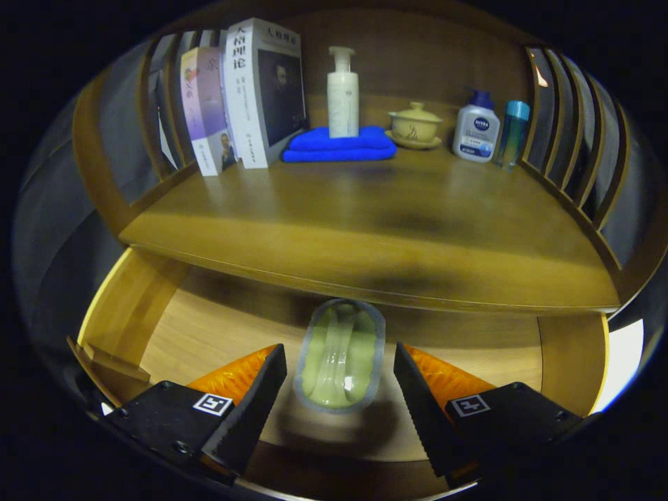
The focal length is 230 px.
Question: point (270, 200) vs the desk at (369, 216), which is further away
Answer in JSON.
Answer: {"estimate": "point (270, 200)"}

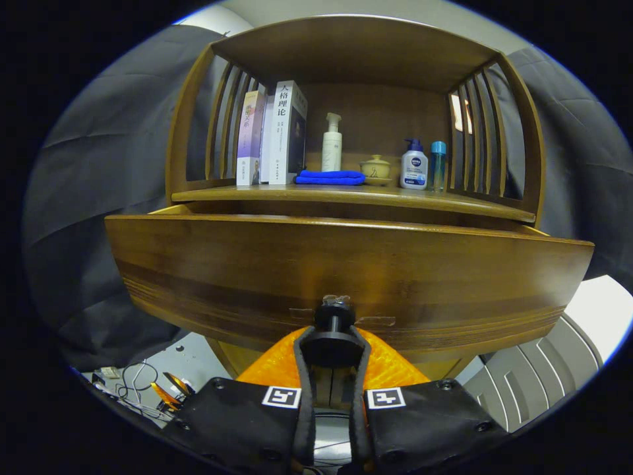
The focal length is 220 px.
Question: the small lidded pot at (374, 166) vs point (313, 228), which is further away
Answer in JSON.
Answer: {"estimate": "small lidded pot at (374, 166)"}

